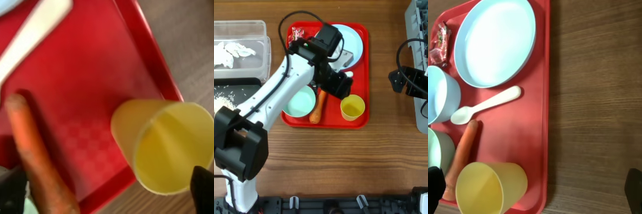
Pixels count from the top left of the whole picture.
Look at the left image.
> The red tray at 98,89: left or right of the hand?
Left
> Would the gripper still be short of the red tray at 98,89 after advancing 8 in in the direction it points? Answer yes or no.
No
